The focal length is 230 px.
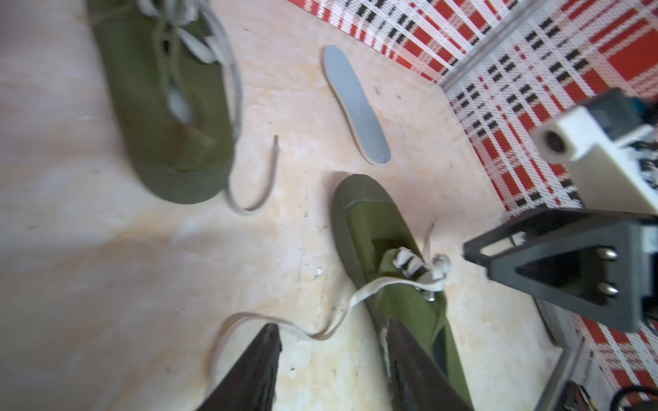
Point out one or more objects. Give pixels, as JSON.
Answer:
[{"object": "loose lace", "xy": [391, 282]}]

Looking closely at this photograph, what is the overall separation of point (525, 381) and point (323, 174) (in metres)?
0.421

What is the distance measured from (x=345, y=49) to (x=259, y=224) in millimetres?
417

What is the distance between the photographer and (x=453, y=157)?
55.9cm

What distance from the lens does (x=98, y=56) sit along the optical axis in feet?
0.647

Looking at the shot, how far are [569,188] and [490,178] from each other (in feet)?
0.554

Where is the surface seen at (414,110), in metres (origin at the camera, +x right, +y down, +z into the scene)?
(0.193, -0.205, 0.543)

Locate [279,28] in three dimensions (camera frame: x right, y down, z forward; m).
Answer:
(-0.084, -0.262, 0.370)

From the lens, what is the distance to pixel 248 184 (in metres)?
0.227

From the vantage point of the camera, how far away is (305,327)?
0.202m

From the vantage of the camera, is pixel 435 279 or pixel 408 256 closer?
pixel 435 279

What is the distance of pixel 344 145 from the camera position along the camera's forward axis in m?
0.339

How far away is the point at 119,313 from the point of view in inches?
5.62

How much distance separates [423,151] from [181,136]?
1.439 ft

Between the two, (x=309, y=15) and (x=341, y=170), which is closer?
(x=341, y=170)

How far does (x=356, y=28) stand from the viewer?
564 millimetres

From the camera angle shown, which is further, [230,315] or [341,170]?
[341,170]

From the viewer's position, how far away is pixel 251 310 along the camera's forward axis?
0.603 feet
